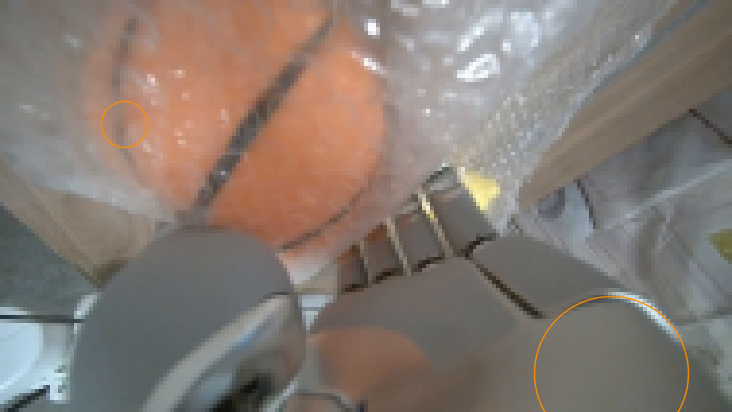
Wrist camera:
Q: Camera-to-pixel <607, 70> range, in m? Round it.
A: 0.22 meters.
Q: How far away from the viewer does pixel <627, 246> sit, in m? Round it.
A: 0.43 meters.
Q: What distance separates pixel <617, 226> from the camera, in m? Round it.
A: 0.44 meters.
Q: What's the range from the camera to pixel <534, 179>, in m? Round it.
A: 0.39 meters.
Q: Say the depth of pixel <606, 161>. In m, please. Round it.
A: 0.44 meters.
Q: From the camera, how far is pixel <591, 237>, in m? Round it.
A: 0.47 meters.
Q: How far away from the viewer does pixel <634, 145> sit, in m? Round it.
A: 0.41 meters.
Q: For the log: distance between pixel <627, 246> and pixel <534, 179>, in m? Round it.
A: 0.21 meters.
